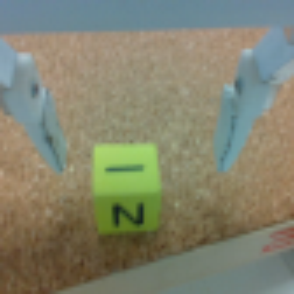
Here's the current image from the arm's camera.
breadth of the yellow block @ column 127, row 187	3 centimeters
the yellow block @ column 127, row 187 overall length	5 centimeters
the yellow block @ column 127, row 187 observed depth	19 centimeters
